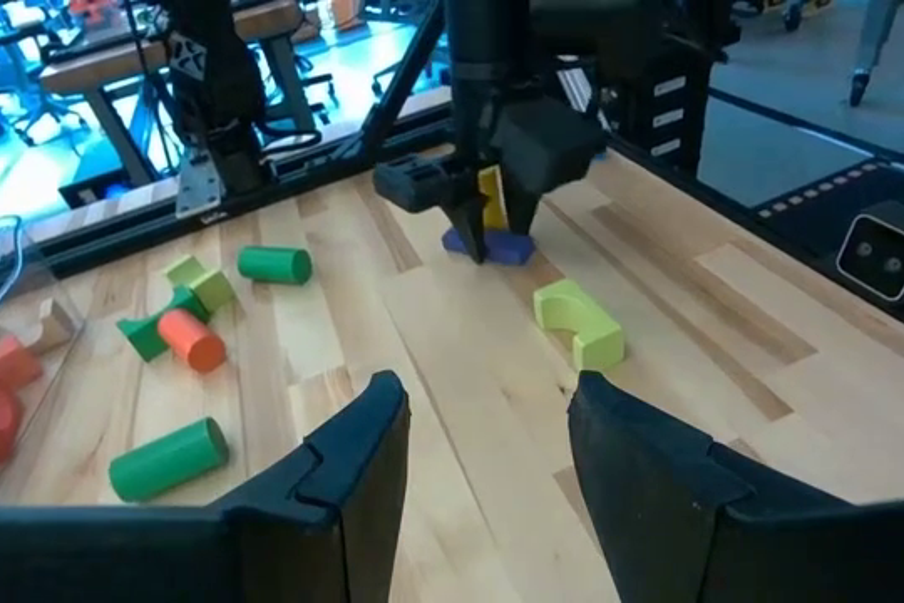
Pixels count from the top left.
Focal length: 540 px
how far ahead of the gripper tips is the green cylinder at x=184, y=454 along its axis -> 179mm.
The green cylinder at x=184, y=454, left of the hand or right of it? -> From what I can see, left.
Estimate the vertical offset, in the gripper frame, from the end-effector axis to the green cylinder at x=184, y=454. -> Move the gripper 140mm down.
